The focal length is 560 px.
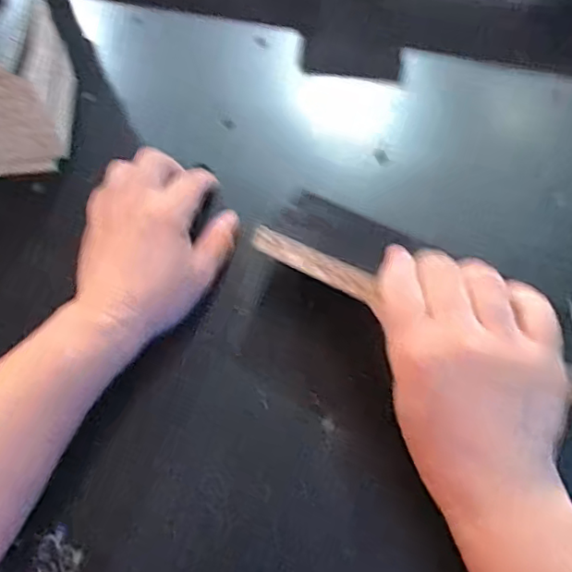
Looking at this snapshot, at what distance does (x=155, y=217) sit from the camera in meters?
0.369

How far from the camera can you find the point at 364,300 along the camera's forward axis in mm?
344

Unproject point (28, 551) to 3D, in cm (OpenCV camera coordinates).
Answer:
(-14.6, 14.7, 32.8)

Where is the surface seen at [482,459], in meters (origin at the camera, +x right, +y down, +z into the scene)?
(0.091, 0.079, 0.298)

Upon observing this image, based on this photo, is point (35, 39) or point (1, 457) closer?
point (1, 457)

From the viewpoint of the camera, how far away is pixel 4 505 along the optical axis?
0.308 metres

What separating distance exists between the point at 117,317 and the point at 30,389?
0.204 ft

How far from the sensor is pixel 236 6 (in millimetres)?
629

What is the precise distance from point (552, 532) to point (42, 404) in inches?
10.12

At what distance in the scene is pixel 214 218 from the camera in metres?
0.405

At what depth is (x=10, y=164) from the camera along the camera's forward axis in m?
0.422

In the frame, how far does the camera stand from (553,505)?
0.291m

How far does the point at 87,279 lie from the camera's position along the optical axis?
0.365m

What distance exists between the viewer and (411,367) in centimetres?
30.8

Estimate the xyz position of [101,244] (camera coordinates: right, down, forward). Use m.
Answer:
(-0.125, -0.028, 0.367)

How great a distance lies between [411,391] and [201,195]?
0.189 metres

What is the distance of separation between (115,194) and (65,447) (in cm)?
16.3

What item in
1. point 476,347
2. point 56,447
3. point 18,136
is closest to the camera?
point 476,347

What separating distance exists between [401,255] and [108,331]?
0.177 meters

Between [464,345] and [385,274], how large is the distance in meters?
0.055

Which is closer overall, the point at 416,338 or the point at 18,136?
the point at 416,338

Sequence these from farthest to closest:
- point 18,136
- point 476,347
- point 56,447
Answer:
1. point 18,136
2. point 56,447
3. point 476,347
